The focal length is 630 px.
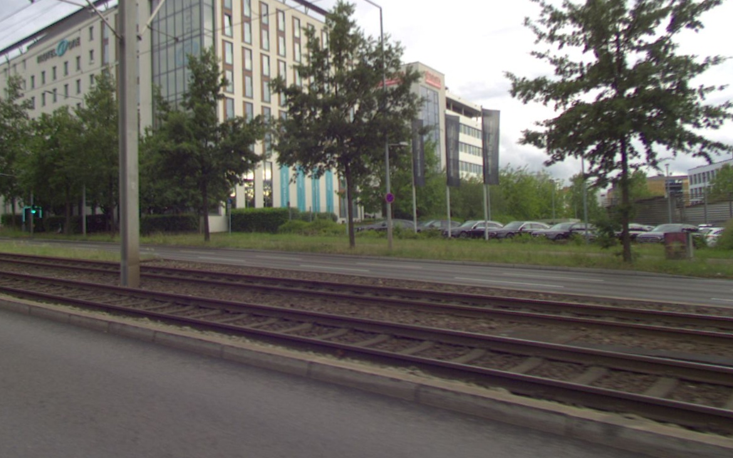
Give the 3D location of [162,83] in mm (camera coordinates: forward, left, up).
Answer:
(60968, 20567, 14324)

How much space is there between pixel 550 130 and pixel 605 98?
1974 mm

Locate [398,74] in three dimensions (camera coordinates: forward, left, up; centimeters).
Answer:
(3151, -156, 760)

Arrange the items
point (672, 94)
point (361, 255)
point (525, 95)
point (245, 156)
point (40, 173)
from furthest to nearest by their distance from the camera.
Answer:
point (40, 173), point (245, 156), point (361, 255), point (525, 95), point (672, 94)

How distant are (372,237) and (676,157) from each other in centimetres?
2278

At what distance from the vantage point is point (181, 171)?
35846mm

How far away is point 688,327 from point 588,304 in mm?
2285

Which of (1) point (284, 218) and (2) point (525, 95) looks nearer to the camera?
(2) point (525, 95)

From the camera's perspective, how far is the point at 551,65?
949 inches

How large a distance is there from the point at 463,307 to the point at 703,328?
3.62 meters

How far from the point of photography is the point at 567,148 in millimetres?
23157

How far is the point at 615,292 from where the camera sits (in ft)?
45.8

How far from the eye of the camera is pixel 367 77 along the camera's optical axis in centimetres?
2778

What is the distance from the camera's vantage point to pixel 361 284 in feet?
46.4

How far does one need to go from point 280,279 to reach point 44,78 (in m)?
72.7

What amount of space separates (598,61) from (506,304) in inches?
670

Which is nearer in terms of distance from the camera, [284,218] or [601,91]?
[601,91]

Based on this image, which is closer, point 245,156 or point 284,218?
point 245,156

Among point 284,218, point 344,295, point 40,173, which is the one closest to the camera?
point 344,295

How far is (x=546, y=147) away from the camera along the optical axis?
23754 mm

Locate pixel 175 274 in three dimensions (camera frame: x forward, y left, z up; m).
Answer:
(16.51, 5.16, -1.19)

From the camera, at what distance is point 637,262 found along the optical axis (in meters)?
22.0

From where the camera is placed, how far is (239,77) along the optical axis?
60.1 meters
